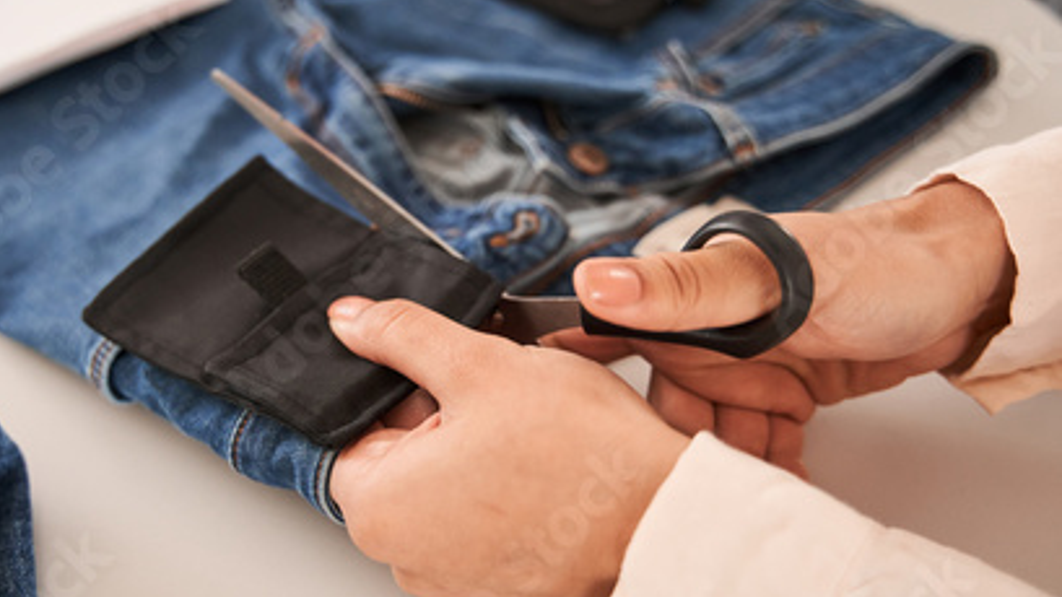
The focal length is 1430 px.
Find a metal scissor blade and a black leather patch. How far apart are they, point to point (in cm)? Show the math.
Metal scissor blade: pixel (333, 170), depth ≈ 46.4 cm
Black leather patch: pixel (276, 304), depth ≈ 43.1 cm
Difference in the image plane ≈ 4.6 cm
Depth difference = 46.4 − 43.1 = 3.3 cm
Distance = √(difference in the image plane² + depth difference²) = √(4.6² + 3.3²) = 5.7 cm
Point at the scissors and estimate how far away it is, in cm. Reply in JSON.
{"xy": [564, 310], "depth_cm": 43.1}
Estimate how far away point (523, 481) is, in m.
0.39
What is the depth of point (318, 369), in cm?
41.6
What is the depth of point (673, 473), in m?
0.39
